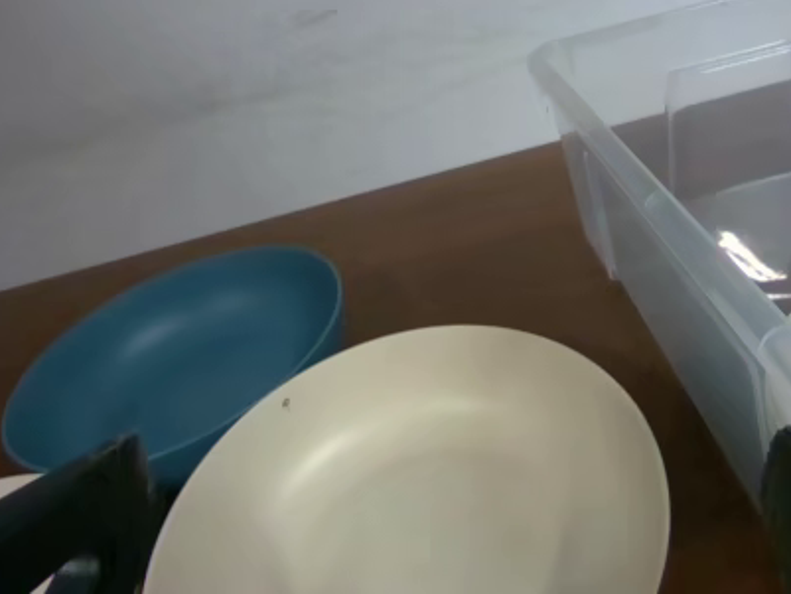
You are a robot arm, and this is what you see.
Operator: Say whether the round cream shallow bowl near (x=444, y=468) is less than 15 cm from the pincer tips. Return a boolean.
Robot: False
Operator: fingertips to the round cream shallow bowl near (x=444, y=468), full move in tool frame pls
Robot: Left: 1.0 cm / down: 16.6 cm / forward: 16.1 cm
